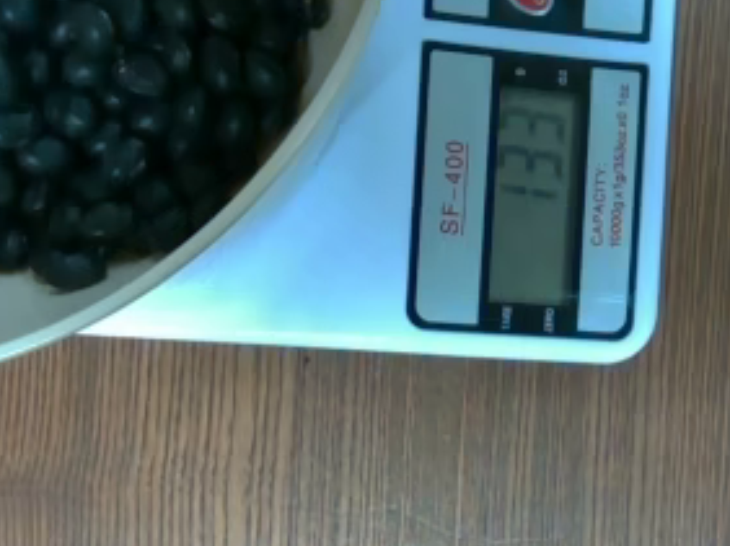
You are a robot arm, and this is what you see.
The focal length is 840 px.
the display at (529, 273) - width: 2 cm.
the display at (529, 273) long side: 5 cm.
the display at (529, 273) observed depth: 20 cm.
